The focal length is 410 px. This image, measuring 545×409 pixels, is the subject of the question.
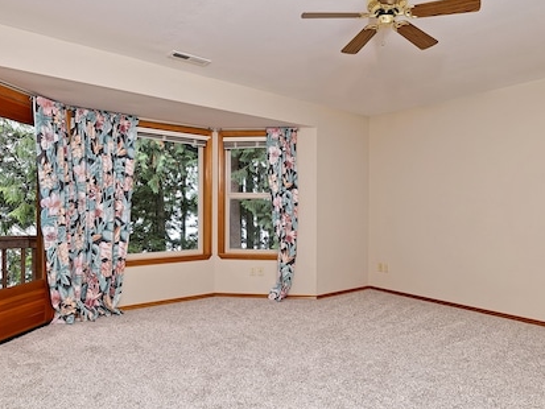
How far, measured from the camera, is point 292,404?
2.32m

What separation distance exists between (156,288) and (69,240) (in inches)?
45.3

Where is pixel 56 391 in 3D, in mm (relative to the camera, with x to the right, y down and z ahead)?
(-1299, 1125, 2502)

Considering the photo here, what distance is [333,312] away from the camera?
4.37 m

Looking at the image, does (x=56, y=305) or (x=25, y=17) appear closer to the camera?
(x=25, y=17)

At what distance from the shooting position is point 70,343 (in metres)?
3.36

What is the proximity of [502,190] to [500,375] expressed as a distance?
219 centimetres

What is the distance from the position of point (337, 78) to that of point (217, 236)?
7.93ft

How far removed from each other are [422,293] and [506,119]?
2200 mm

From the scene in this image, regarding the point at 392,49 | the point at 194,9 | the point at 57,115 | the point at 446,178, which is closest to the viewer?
the point at 194,9

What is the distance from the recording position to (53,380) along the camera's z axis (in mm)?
2652

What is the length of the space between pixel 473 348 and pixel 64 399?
293 centimetres

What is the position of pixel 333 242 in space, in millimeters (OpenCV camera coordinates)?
(778, 478, 5183)

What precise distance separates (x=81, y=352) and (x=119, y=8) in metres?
2.46

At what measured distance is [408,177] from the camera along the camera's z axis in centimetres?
514

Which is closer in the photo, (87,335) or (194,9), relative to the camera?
(194,9)

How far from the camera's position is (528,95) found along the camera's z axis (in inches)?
157

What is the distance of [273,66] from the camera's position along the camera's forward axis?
12.0ft

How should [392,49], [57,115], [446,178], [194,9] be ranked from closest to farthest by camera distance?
[194,9] → [392,49] → [57,115] → [446,178]

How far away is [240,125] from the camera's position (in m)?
4.90

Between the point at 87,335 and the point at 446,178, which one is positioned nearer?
the point at 87,335

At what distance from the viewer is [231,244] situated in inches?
208

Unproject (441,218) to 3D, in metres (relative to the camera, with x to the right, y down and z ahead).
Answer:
(2.01, 0.16, 4.80)
